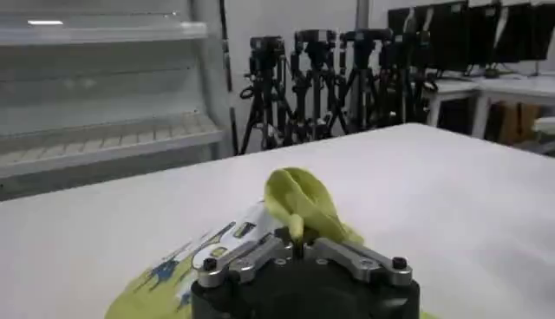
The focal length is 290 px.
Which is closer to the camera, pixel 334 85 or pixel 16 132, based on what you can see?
pixel 16 132

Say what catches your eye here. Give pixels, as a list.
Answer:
- shirt (299,202)

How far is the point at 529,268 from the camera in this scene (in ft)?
1.026

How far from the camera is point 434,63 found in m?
1.749

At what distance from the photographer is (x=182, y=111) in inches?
53.10

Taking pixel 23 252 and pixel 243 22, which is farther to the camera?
pixel 243 22

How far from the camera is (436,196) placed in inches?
18.27

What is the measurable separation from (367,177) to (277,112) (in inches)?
27.60

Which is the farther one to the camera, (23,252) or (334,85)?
(334,85)

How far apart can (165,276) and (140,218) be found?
0.156 metres

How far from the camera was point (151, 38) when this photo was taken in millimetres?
920

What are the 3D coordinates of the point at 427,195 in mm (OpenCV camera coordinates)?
(246, 53, 468)

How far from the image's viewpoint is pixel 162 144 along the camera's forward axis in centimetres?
99.6

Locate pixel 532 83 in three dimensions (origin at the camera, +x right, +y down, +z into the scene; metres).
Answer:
(1.338, -0.419, 1.499)

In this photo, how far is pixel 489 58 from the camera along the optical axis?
5.560 feet

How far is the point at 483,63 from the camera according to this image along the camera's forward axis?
5.612 feet

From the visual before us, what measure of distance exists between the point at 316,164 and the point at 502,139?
213.3cm

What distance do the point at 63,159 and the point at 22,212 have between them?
51.0 centimetres
